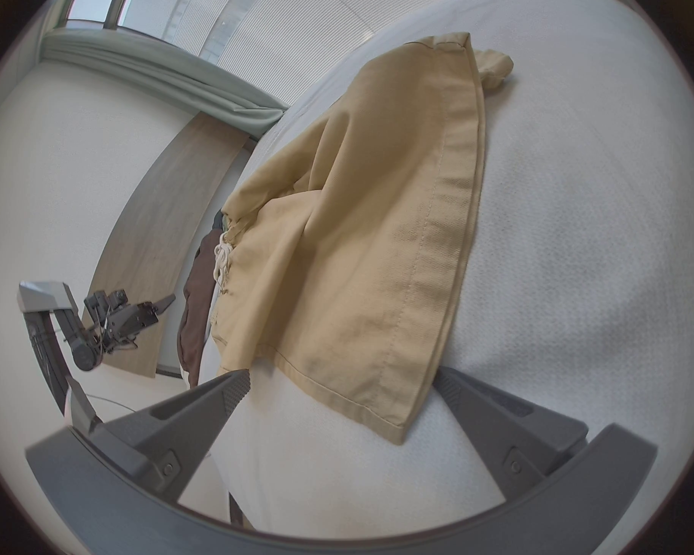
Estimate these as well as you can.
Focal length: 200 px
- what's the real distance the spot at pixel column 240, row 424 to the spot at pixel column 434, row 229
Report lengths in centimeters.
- 24.5 centimeters
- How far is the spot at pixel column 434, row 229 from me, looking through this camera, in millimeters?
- 88 millimeters
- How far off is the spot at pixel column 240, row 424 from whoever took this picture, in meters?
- 0.162 meters
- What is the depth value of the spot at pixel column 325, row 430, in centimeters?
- 9.6 centimeters
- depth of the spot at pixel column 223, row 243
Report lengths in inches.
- 13.3 inches
